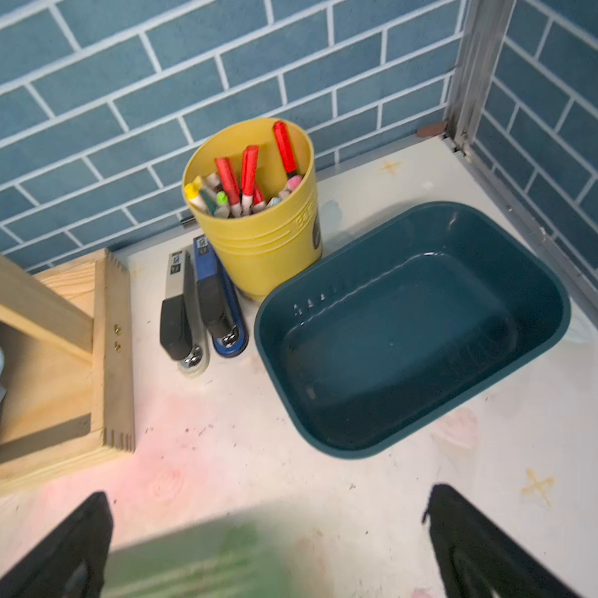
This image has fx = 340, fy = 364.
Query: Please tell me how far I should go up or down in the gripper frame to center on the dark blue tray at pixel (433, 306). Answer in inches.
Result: down: 2.7 in
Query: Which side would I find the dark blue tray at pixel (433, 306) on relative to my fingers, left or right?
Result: right
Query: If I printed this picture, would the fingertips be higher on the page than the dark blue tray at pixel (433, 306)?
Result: no
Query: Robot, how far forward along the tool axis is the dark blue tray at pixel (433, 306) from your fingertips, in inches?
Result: approximately 10.3 in
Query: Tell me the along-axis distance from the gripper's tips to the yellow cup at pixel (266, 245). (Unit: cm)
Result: approximately 22.4 cm
